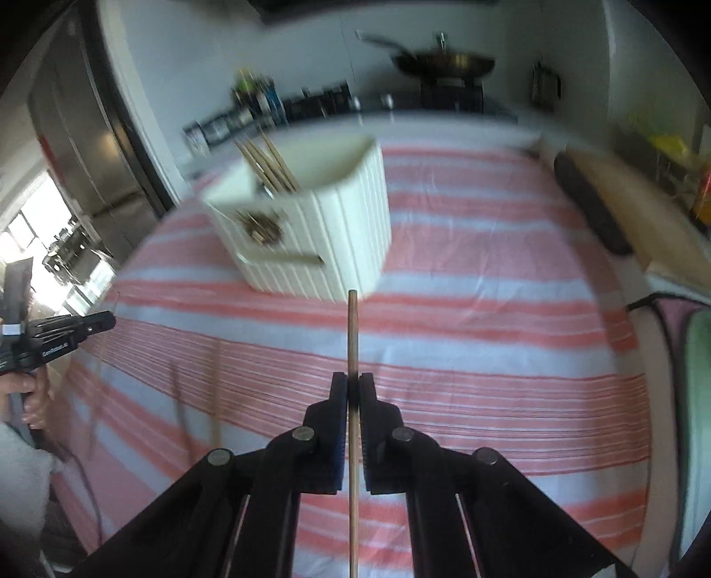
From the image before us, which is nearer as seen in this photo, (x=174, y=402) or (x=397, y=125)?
(x=174, y=402)

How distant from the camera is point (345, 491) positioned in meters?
0.167

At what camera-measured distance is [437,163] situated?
0.428 m

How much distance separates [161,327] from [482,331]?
0.387m

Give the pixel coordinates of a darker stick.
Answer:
[352, 329]

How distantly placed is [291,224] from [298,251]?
0.030 meters

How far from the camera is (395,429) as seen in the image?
0.077 metres

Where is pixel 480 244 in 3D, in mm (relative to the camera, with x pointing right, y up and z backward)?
(151, 73, -288)

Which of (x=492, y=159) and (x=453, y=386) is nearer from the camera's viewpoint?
(x=453, y=386)

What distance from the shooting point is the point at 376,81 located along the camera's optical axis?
81.2 cm

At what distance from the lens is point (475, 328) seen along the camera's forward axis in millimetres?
227

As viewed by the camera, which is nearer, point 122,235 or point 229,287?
point 229,287

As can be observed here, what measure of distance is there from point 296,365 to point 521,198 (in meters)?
0.390

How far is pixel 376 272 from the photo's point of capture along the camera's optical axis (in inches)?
10.80

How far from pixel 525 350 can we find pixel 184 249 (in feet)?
1.691

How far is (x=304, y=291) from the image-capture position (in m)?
0.276

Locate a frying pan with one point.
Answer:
(444, 62)

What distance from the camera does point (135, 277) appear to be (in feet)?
1.323

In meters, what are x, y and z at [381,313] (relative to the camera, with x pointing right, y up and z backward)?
(0.029, -0.006, -0.258)
